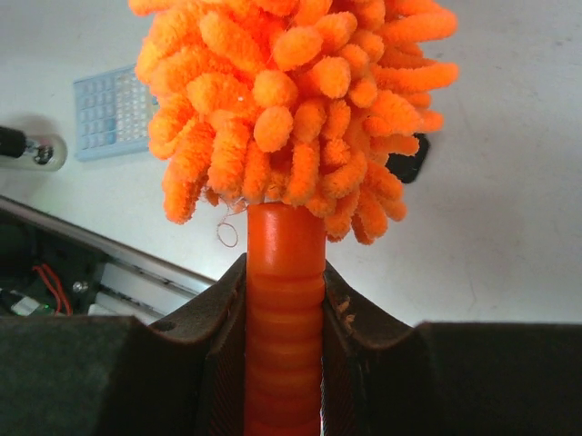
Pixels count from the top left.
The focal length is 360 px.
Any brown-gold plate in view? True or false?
false
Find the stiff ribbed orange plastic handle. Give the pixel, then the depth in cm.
(285, 254), 10.5cm
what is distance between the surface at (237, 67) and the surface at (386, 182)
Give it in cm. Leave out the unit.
5.4
